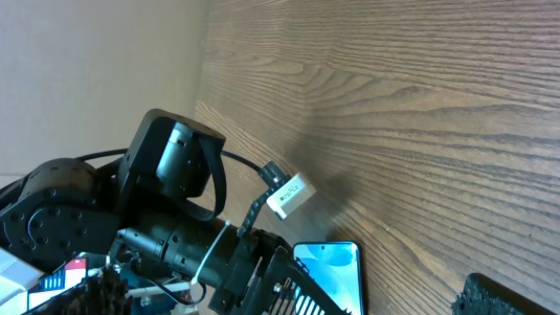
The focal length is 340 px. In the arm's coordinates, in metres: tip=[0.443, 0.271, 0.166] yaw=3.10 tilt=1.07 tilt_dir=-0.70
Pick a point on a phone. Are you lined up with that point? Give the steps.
Phone: at (330, 259)
Spot straight below the gripper: (545, 251)
Offset right in the image ≈ -0.179 m
Offset up in the image ≈ -0.023 m
Image right, in the arm's axes = (cos(yaw), sin(yaw)) = (cos(3.10), sin(3.10)) = (-0.999, 0.042)
Image up, in the arm's axes = (-sin(yaw), cos(yaw)) = (-0.042, -0.999)
Move = offset right × image right + offset up × image up = -0.179 × (-0.999, 0.042) + (-0.023) × (-0.042, -0.999) = (0.180, 0.015) m
Goal = tip + move = (0.443, 0.271) + (0.180, 0.015) = (0.623, 0.286) m
Distance to move = √(0.180² + 0.015²) = 0.181 m
Lined up (within 0.02 m)? 0.181 ≥ 0.02, so no
